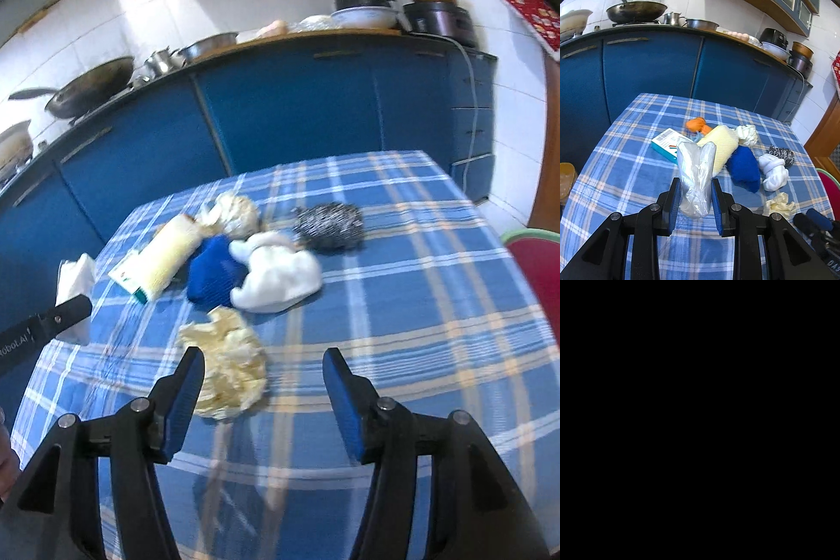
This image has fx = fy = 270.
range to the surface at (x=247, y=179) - 0.416 m
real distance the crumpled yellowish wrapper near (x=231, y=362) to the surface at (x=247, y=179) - 0.349 m
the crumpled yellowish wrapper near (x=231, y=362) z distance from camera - 0.141 m
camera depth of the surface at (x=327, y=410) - 0.143 m
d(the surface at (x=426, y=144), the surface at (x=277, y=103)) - 0.571 m
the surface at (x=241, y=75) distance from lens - 0.468 m
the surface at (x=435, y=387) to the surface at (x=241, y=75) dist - 0.654 m
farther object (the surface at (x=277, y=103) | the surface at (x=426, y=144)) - The surface at (x=426, y=144)
